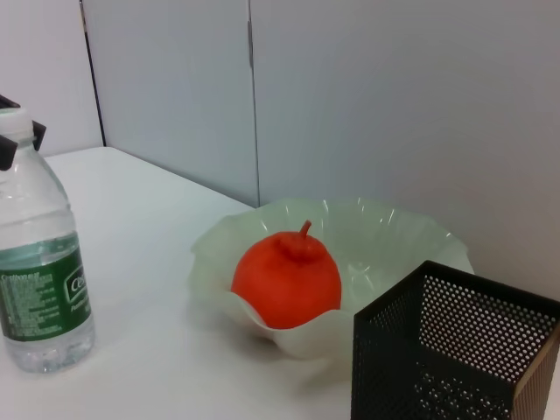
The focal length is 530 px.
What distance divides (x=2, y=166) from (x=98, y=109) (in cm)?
63.0

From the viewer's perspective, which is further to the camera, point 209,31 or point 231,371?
point 209,31

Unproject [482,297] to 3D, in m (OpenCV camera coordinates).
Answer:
(0.100, 0.044, 0.270)

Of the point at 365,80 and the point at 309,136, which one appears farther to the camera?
the point at 309,136

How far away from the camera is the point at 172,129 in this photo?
754mm

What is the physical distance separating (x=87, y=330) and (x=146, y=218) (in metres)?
0.261

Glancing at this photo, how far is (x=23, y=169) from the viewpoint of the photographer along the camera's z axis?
32.4cm

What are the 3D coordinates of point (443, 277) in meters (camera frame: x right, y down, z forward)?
(0.083, 0.035, 0.281)

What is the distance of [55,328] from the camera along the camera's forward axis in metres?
0.348

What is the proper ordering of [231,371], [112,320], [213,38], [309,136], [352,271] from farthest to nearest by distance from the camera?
[213,38] → [309,136] → [352,271] → [112,320] → [231,371]

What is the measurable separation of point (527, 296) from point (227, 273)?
24.2cm

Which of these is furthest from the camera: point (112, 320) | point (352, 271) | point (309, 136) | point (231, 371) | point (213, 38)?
point (213, 38)

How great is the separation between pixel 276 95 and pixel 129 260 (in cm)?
23.3

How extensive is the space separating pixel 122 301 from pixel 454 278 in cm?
29.5

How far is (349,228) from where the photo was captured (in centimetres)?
50.2

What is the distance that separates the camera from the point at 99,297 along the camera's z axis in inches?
18.24

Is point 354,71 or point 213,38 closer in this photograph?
point 354,71

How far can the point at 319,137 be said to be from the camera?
552mm

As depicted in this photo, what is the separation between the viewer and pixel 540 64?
0.378m

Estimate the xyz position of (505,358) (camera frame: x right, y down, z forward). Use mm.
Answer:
(111, 75, 271)

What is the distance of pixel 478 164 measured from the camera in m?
0.434

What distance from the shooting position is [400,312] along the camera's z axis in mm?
272

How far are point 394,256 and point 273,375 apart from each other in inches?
6.57
